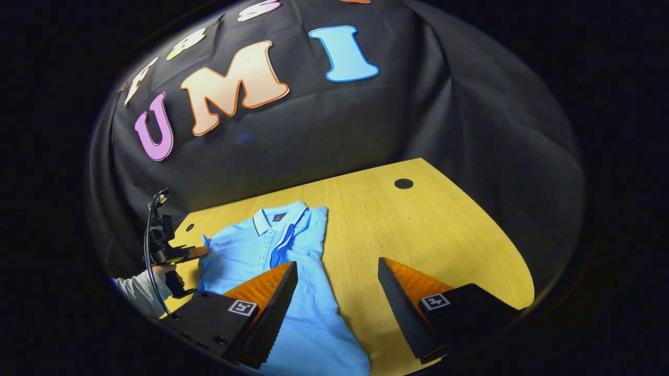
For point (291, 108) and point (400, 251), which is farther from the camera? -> point (291, 108)
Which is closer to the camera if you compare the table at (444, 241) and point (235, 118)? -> table at (444, 241)
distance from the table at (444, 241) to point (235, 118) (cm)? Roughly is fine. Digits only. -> 65
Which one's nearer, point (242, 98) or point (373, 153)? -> point (242, 98)
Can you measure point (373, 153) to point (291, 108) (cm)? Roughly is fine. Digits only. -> 32
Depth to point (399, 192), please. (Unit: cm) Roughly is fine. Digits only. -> 42
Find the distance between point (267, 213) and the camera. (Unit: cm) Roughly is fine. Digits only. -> 47
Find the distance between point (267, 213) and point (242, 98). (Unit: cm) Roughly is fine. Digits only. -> 40
